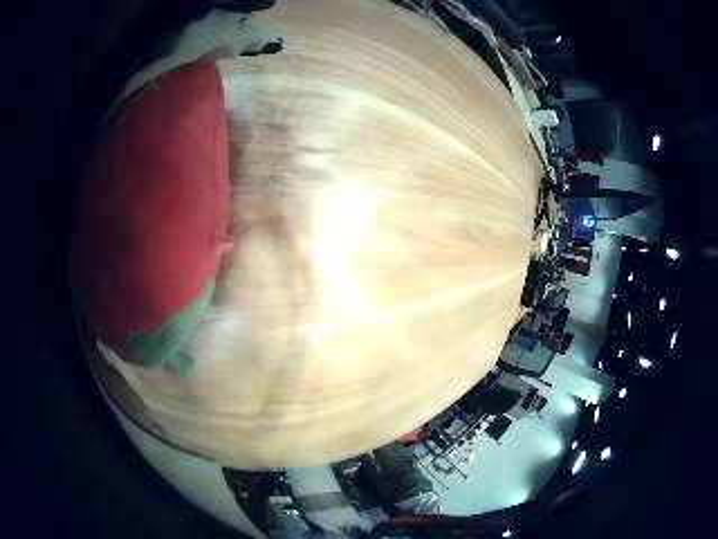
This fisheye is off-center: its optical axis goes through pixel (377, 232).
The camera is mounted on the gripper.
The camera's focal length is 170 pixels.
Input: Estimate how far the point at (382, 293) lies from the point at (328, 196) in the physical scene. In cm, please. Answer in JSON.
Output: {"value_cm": 7.8}
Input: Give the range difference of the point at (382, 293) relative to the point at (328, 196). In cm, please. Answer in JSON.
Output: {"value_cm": 2.9}
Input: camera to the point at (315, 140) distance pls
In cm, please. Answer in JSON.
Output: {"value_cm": 8.7}
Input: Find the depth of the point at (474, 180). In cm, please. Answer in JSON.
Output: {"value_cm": 16.2}
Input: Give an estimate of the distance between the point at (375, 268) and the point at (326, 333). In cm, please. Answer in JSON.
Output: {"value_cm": 5.8}
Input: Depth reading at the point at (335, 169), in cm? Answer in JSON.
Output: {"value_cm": 9.6}
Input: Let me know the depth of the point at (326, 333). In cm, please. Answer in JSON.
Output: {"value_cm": 10.9}
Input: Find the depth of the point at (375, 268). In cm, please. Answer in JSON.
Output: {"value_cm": 11.9}
